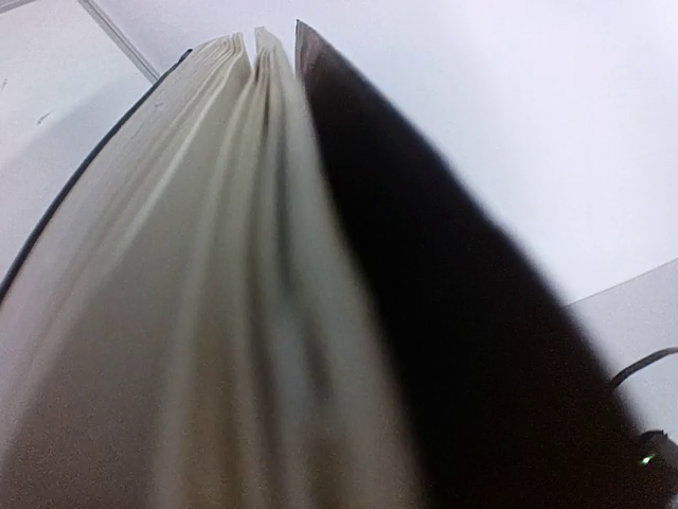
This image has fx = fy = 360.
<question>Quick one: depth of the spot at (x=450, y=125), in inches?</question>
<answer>20.4 inches, roughly.</answer>
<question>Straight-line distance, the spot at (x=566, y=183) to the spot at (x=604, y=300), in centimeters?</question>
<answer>Around 41.4 centimeters.</answer>
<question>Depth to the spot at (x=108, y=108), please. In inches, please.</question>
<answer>Maybe 14.6 inches.</answer>
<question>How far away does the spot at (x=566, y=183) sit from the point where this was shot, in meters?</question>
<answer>The depth is 0.566 meters.</answer>
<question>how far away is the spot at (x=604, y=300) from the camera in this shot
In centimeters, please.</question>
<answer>Depth: 74.4 centimeters.</answer>
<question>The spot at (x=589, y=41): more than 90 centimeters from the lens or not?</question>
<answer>no</answer>
